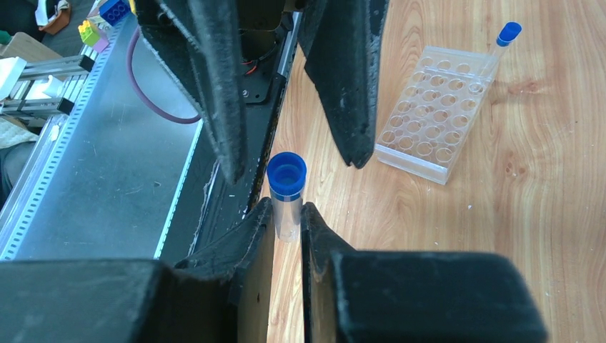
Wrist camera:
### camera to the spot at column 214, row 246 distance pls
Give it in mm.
That's 89 millimetres.

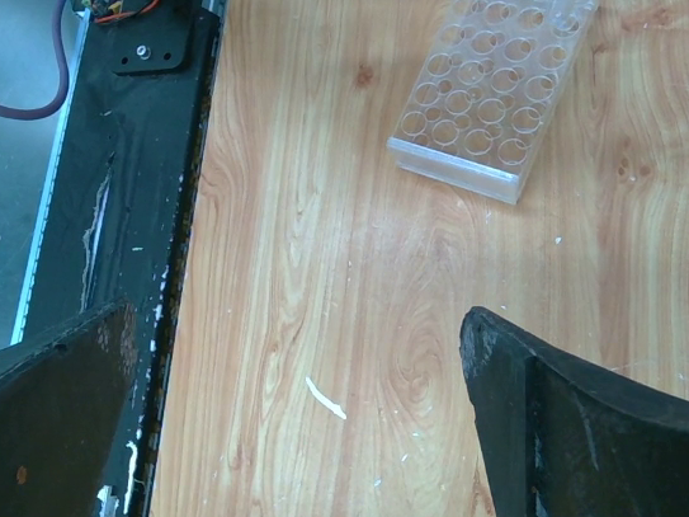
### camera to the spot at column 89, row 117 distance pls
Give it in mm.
That's 422 millimetres.

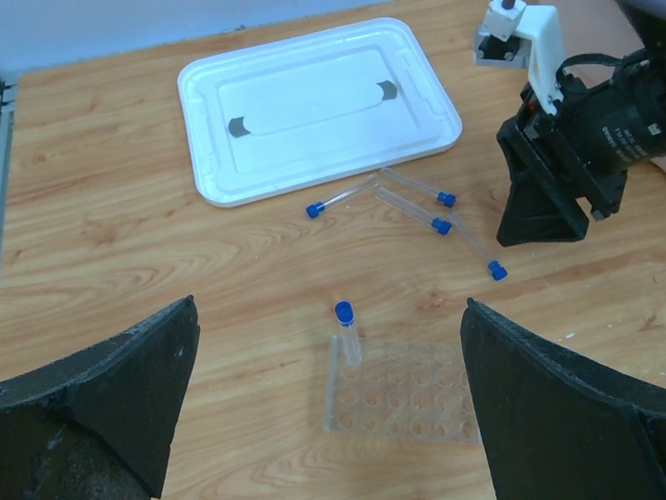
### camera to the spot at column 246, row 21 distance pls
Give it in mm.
That's 608 millimetres.

